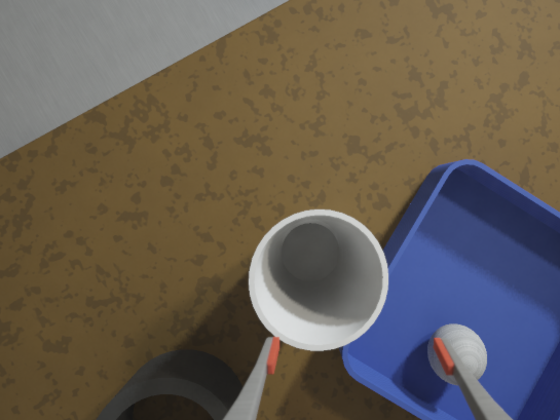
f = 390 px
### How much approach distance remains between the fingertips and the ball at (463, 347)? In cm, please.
13.4 cm

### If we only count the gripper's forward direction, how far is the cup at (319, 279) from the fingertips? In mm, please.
170 mm

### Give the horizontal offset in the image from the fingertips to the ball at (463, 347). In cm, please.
Right: 8.7 cm

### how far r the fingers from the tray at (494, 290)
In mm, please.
230 mm

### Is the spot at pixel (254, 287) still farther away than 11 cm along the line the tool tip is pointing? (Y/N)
N

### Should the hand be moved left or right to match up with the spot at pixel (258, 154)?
Left

